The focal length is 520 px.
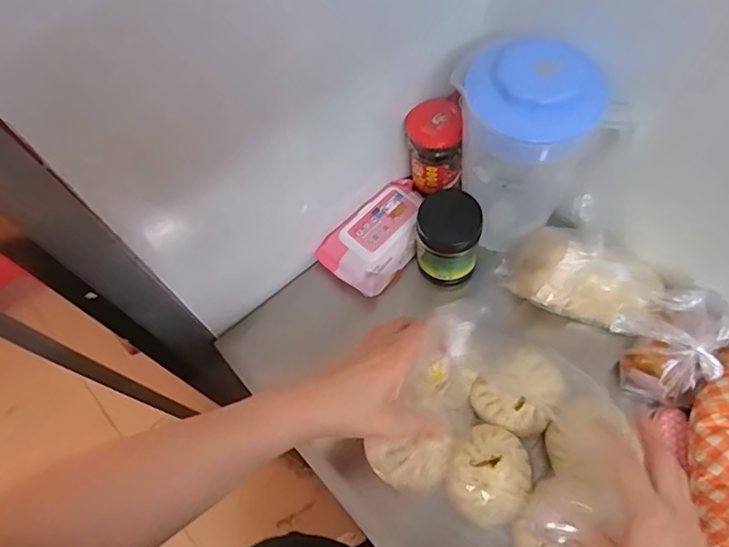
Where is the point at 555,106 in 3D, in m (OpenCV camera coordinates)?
(0.164, -0.143, 0.437)

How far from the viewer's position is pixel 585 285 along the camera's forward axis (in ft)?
1.71

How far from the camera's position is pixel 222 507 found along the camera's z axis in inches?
48.67

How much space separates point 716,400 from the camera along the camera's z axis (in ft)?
1.57

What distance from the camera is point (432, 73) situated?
554 millimetres

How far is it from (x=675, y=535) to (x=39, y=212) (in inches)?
20.11

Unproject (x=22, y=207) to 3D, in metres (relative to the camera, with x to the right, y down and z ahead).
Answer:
(-0.248, -0.049, 0.404)

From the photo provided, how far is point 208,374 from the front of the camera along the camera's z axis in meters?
0.61

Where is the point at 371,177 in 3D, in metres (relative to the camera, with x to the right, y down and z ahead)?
(0.009, -0.114, 0.619)

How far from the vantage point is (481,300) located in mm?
655

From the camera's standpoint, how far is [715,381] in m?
0.49

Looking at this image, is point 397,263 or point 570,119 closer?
point 570,119

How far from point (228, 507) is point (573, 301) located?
1022 millimetres

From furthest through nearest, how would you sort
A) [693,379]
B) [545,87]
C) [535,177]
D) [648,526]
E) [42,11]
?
[535,177] > [693,379] > [545,87] > [648,526] > [42,11]

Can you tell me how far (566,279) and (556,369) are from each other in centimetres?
9.3

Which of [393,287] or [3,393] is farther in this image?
[3,393]

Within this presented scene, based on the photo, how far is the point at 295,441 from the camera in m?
0.40

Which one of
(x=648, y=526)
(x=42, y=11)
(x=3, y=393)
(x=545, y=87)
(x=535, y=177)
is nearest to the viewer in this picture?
(x=42, y=11)

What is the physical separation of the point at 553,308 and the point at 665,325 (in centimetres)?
11.0

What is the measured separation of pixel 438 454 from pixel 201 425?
0.733ft

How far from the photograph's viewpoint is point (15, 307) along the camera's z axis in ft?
5.09

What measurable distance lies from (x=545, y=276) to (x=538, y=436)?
0.16 metres

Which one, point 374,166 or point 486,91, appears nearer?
point 486,91
